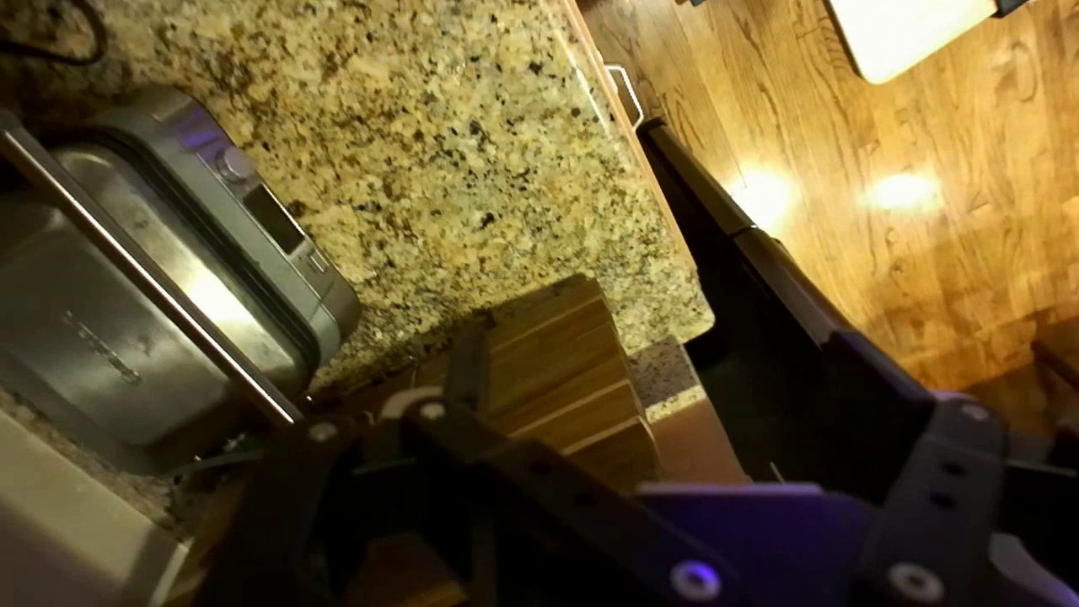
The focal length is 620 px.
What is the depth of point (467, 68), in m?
0.581
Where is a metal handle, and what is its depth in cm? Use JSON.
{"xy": [20, 146], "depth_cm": 39.6}
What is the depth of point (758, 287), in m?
0.841
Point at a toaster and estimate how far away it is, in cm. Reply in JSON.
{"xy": [181, 304], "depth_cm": 46.1}
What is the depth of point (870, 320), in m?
1.941
